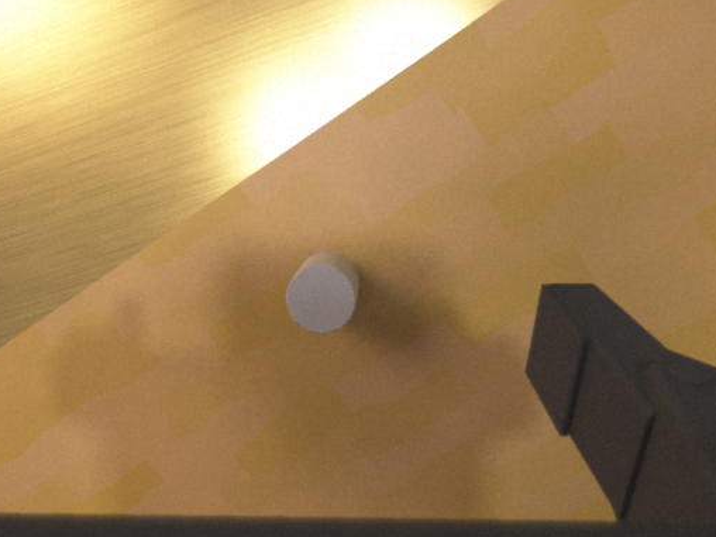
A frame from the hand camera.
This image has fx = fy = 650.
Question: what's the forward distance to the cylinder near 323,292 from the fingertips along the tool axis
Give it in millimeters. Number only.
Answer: 121

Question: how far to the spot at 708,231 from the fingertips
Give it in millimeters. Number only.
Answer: 227

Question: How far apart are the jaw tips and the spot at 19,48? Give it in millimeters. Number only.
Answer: 226

